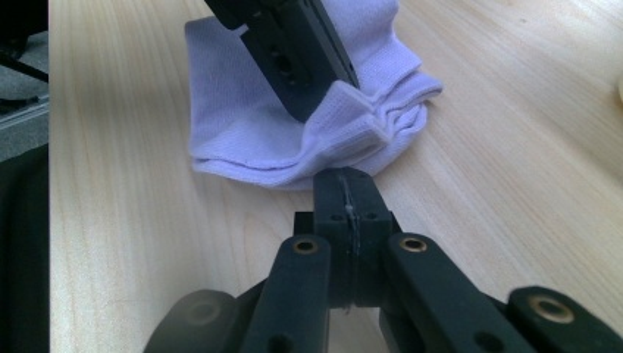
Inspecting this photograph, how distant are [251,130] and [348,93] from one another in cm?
4.1

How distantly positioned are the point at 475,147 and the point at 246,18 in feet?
0.316

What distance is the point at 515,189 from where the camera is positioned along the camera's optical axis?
0.375ft

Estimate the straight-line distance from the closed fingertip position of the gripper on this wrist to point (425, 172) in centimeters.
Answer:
3.6

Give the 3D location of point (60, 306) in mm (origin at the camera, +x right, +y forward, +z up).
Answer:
(-84, 106, -44)

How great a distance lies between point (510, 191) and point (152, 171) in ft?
0.455

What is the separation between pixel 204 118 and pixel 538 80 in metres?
0.143

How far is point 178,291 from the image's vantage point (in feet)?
0.346

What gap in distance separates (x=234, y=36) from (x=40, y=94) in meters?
1.469

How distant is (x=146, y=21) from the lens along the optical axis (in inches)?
7.46

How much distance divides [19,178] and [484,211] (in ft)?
0.976

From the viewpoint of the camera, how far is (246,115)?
0.381 ft

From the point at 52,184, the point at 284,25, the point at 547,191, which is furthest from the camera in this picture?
the point at 52,184

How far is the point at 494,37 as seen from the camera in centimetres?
15.7

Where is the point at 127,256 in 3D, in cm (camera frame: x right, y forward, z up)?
(-6.6, 11.4, -2.9)

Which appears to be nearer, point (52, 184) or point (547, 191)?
point (547, 191)

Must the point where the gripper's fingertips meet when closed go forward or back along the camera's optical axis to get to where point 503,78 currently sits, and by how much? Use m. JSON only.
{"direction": "forward", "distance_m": 0.030}

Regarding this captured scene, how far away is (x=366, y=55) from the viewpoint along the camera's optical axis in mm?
129

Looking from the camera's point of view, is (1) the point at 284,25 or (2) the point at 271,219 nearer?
(1) the point at 284,25

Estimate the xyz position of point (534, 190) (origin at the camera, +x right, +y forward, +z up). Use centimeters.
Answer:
(8.0, 11.3, -0.5)

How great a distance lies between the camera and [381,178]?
0.121 metres

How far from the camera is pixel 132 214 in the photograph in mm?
122

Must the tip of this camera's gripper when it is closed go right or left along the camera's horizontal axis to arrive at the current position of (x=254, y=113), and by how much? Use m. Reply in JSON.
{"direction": "left", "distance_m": 0.029}

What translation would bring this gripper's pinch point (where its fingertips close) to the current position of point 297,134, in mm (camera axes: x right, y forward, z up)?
(-14, 2, 21)

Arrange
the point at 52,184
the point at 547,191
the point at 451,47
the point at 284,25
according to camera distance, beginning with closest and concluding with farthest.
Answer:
1. the point at 284,25
2. the point at 547,191
3. the point at 52,184
4. the point at 451,47

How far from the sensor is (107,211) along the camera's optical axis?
0.124m

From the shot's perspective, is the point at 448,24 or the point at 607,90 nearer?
the point at 607,90
